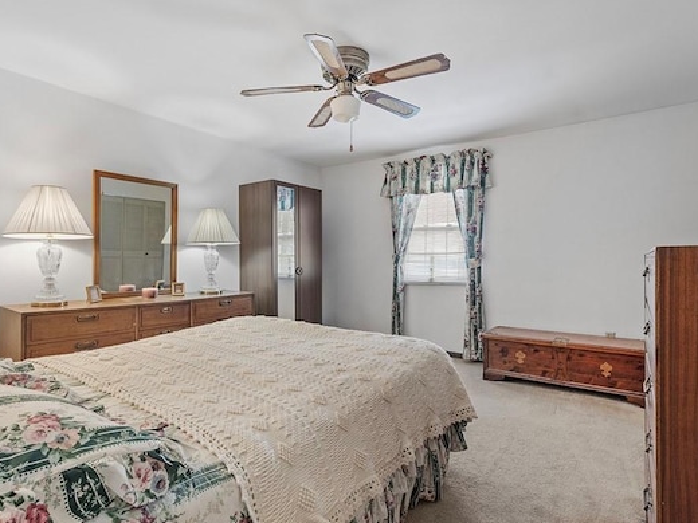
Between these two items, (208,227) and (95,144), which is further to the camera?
(208,227)

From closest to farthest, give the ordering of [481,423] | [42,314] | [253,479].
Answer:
[253,479]
[42,314]
[481,423]

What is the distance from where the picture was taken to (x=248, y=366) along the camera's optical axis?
5.26 ft

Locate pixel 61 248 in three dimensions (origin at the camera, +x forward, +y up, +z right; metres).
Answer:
(2.93, 0.10, -2.25)

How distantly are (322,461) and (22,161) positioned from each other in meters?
3.11

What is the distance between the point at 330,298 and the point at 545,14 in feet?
14.0

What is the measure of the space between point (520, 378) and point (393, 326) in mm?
1639

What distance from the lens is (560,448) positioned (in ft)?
8.49

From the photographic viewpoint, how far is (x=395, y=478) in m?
1.56

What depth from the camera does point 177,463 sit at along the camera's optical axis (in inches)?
34.0

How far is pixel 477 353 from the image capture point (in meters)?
4.56

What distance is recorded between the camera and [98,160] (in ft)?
10.5

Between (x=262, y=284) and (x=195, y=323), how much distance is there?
1.06 m

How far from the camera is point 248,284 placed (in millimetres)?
4429

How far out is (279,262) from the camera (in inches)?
174

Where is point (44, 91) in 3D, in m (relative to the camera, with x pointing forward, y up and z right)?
(2.84, 1.28, -2.31)

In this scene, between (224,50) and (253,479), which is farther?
(224,50)

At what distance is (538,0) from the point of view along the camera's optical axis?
83.4 inches

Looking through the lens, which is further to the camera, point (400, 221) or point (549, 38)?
point (400, 221)

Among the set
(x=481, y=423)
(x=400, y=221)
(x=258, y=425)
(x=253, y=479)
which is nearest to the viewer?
(x=253, y=479)

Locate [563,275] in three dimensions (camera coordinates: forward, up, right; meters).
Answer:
(4.22, -0.15, 2.22)

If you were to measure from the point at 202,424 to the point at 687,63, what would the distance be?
3799mm

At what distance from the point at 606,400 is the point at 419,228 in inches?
103
